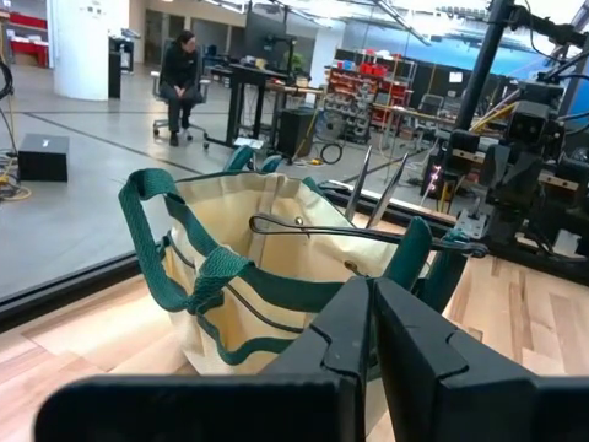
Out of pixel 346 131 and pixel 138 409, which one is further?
pixel 346 131

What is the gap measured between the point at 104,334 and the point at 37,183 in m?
2.770

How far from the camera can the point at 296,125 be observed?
363.5cm

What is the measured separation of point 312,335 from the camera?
0.234 ft

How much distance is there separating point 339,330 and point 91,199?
2813mm

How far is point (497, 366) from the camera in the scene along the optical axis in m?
0.057

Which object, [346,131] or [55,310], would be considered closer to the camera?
[55,310]

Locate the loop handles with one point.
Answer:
(167, 233)

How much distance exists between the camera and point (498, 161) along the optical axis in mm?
513

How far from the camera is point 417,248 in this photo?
17.6 cm

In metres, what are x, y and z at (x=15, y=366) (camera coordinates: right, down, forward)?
(-0.201, 0.106, 0.307)

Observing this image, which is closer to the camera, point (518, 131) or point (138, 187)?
point (138, 187)

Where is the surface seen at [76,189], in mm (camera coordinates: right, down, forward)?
(-1378, -199, 2682)

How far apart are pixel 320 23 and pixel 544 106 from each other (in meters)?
4.087

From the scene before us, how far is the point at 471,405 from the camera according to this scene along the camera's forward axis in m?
0.047

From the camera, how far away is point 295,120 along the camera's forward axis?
3.621m

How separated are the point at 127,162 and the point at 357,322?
343.6cm

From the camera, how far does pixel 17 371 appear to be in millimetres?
304
